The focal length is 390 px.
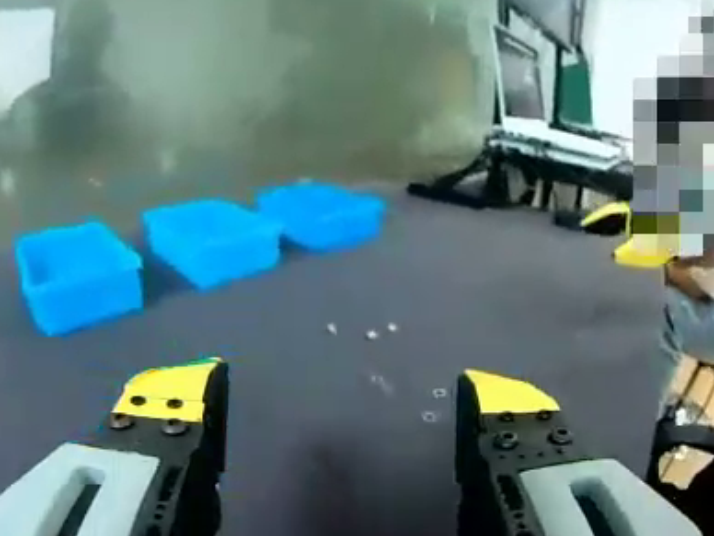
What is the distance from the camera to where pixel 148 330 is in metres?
0.310

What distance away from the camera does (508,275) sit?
0.453 m

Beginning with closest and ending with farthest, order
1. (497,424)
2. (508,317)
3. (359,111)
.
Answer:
(497,424) < (508,317) < (359,111)

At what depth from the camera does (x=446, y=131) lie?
1.154 metres

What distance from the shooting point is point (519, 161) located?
74.3cm

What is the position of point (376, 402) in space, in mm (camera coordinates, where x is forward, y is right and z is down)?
(259, 13, 93)

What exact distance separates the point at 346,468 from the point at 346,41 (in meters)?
0.826

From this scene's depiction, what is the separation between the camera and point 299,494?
0.185m

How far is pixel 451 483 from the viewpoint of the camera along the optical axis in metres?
0.194

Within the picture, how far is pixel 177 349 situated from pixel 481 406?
272 millimetres

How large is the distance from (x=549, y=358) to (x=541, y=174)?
573 millimetres

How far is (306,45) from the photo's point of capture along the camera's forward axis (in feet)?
2.266

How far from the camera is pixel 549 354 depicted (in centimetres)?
30.4

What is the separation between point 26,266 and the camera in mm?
286

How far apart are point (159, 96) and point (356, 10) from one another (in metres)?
0.496

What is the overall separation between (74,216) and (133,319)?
0.314 metres

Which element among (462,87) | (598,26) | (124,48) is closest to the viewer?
(124,48)

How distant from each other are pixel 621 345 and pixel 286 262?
0.383 m

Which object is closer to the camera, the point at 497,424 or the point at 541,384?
the point at 497,424

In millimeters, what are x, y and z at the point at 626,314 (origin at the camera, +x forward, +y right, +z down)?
(355, 294, 63)

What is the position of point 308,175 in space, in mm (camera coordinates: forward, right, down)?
(819, -105, -197)

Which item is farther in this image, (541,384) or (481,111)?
(481,111)

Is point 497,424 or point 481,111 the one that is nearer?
point 497,424
